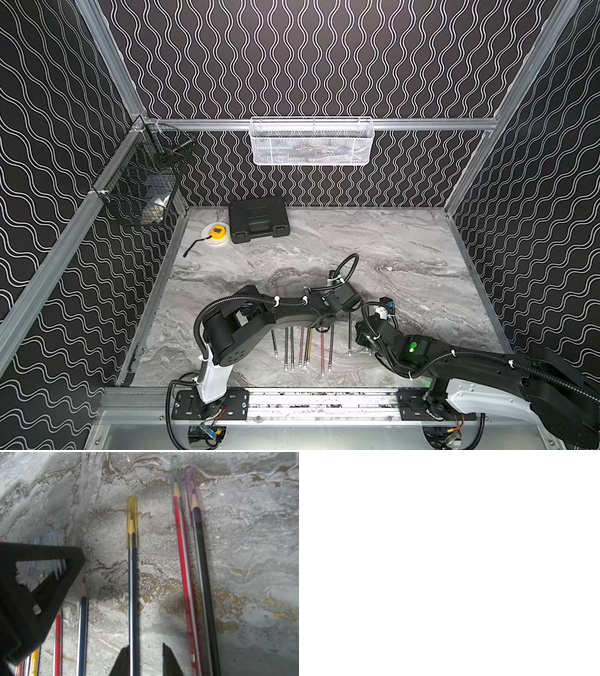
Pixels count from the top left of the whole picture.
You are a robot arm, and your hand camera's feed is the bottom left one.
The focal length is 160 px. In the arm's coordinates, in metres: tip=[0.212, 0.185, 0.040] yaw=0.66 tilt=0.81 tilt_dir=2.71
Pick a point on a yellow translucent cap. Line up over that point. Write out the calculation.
Yellow translucent cap: pixel (131, 522)
Spot straight below the gripper: (167, 646)
Gap right in the image ≈ -0.029 m
Gap up in the image ≈ 0.096 m
Image right, in the arm's axes = (cos(yaw), sin(yaw)) = (cos(0.66), sin(0.66)) = (0.790, 0.613)
Image up, in the arm's axes = (-sin(yaw), cos(yaw)) = (-0.613, 0.790)
Move = gap right × image right + gap up × image up = -0.029 × (0.790, 0.613) + 0.096 × (-0.613, 0.790) = (-0.082, 0.058) m
New position = tip + move = (0.212, 0.185) + (-0.082, 0.058) = (0.130, 0.243) m
Distance to move = √((-0.082)² + 0.058²) = 0.100 m
Already lined up (within 0.02 m)? 0.100 ≥ 0.02, so no
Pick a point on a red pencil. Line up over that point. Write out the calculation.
Red pencil: pixel (185, 572)
Spot straight below the gripper: (167, 646)
Gap right in the image ≈ 0.017 m
Gap up in the image ≈ 0.050 m
Image right, in the arm's axes = (cos(yaw), sin(yaw)) = (cos(0.66), sin(0.66)) = (0.790, 0.613)
Image up, in the arm's axes = (-sin(yaw), cos(yaw)) = (-0.613, 0.790)
Move = gap right × image right + gap up × image up = 0.017 × (0.790, 0.613) + 0.050 × (-0.613, 0.790) = (-0.017, 0.050) m
New position = tip + move = (0.212, 0.185) + (-0.017, 0.050) = (0.195, 0.235) m
Distance to move = √((-0.017)² + 0.050²) = 0.053 m
Already lined up (within 0.02 m)? 0.053 ≥ 0.02, so no
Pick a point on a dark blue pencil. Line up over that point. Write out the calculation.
Dark blue pencil: pixel (134, 598)
Spot straight below the gripper: (167, 646)
Gap right in the image ≈ -0.028 m
Gap up in the image ≈ 0.033 m
Image right, in the arm's axes = (cos(yaw), sin(yaw)) = (cos(0.66), sin(0.66)) = (0.790, 0.613)
Image up, in the arm's axes = (-sin(yaw), cos(yaw)) = (-0.613, 0.790)
Move = gap right × image right + gap up × image up = -0.028 × (0.790, 0.613) + 0.033 × (-0.613, 0.790) = (-0.042, 0.009) m
New position = tip + move = (0.212, 0.185) + (-0.042, 0.009) = (0.170, 0.194) m
Distance to move = √((-0.042)² + 0.009²) = 0.043 m
Already lined up (within 0.02 m)? 0.043 ≥ 0.02, so no
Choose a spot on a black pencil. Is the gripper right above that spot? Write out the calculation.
Black pencil: pixel (204, 572)
Spot straight below the gripper: (167, 646)
Gap right in the image ≈ 0.032 m
Gap up in the image ≈ 0.049 m
Image right, in the arm's axes = (cos(yaw), sin(yaw)) = (cos(0.66), sin(0.66)) = (0.790, 0.613)
Image up, in the arm's axes = (-sin(yaw), cos(yaw)) = (-0.613, 0.790)
Move = gap right × image right + gap up × image up = 0.032 × (0.790, 0.613) + 0.049 × (-0.613, 0.790) = (-0.005, 0.058) m
New position = tip + move = (0.212, 0.185) + (-0.005, 0.058) = (0.207, 0.243) m
Distance to move = √((-0.005)² + 0.058²) = 0.058 m
Lined up (within 0.02 m)? 0.058 ≥ 0.02, so no
